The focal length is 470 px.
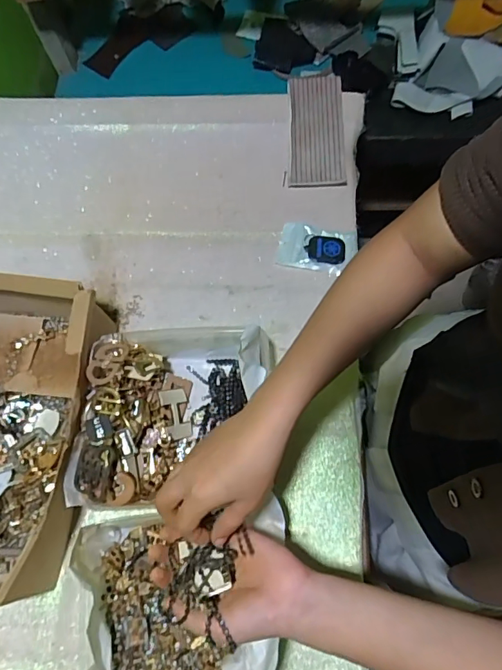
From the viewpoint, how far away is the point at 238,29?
3.038ft

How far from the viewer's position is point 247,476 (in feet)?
1.166

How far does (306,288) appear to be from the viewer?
0.619m

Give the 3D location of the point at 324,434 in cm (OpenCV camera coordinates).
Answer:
(8.7, 11.8, 55.9)

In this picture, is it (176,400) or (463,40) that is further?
(463,40)

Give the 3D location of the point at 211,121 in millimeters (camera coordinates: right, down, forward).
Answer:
(-59, -316, 700)

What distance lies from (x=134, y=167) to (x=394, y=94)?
48.2 cm

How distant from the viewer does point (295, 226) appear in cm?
64.6

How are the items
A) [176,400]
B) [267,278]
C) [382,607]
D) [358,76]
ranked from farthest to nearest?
[358,76], [267,278], [176,400], [382,607]

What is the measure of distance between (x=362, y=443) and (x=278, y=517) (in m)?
0.141

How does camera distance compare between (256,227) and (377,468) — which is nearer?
(377,468)

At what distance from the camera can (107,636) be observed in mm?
458

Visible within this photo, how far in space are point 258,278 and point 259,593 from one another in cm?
38.0

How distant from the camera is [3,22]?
0.822 metres

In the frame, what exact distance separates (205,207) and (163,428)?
1.043 ft

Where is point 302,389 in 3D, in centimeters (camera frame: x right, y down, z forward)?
(4.1, 4.3, 36.9)

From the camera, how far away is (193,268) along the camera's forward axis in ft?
2.099

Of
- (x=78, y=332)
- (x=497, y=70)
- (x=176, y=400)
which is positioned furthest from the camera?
(x=497, y=70)

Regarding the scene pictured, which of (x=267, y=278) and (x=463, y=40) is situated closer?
(x=267, y=278)

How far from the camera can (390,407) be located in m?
0.493

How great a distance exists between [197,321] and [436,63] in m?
0.623

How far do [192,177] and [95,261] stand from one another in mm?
185

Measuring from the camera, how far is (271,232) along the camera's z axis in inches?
25.67
